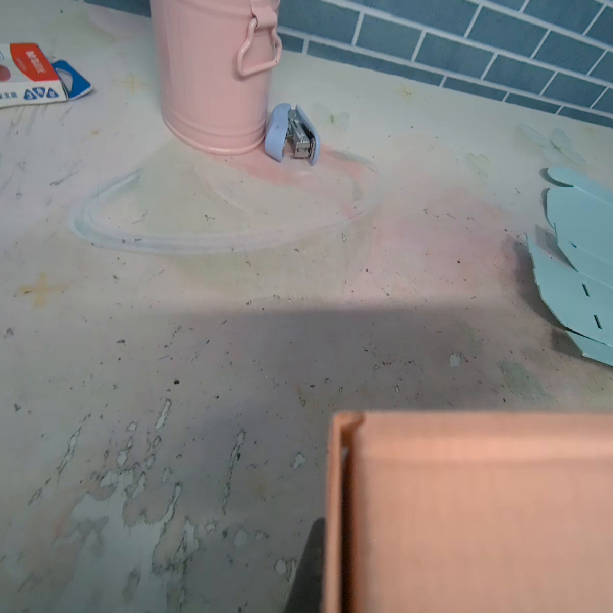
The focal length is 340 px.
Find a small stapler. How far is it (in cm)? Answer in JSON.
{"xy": [291, 128], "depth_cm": 32.3}
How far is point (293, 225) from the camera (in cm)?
29.7
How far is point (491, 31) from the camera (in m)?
0.487
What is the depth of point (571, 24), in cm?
50.3
